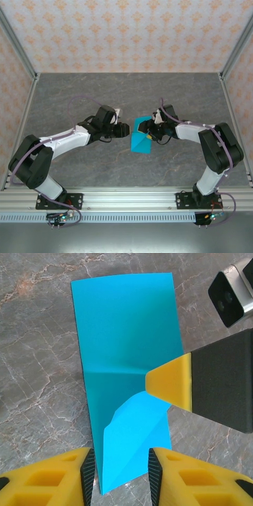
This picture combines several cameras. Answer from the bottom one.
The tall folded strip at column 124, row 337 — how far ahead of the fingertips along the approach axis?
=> roughly 12.0 centimeters
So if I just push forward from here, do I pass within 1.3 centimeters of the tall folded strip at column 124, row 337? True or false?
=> false
